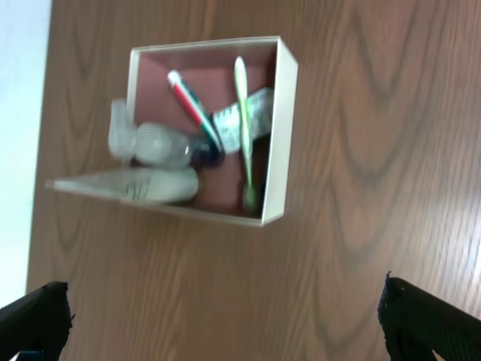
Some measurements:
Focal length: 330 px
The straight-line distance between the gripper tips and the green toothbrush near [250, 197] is 12.7 inches.
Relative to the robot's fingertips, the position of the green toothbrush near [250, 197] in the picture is higher.
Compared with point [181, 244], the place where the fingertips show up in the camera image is lower.
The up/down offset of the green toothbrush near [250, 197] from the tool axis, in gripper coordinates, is 5.1 inches down.
